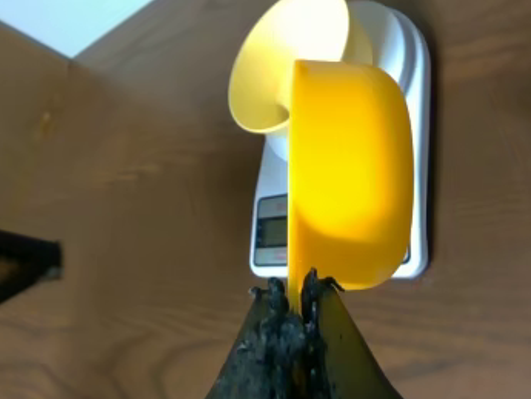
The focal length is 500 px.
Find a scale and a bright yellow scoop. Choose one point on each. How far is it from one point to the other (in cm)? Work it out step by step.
Scale: pixel (397, 40), depth ≈ 35.6 cm
Bright yellow scoop: pixel (350, 222), depth ≈ 10.9 cm
Gap in the image plane ≈ 11.4 cm
Depth gap = 35.6 − 10.9 = 24.7 cm
Straight-line distance = √(gap in the image plane² + depth gap²) = √(11.4² + 24.7²) = 27.2 cm
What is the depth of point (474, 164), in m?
0.32
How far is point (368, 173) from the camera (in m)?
0.11
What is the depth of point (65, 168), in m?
0.83
